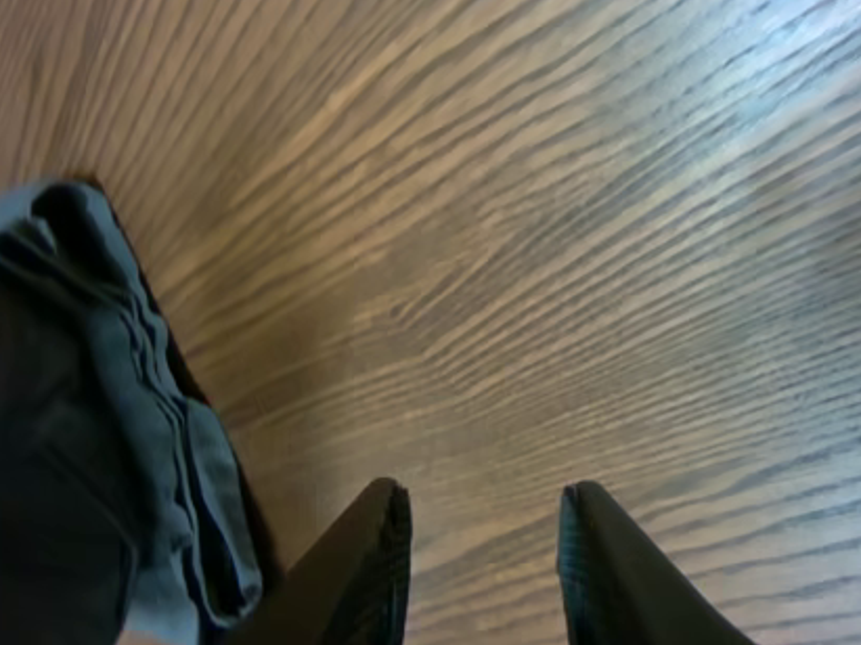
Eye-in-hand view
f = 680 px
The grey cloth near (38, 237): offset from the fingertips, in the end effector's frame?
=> 22.2 cm to the left / 5.5 cm down / 23.8 cm forward
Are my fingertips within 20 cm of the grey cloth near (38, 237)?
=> No
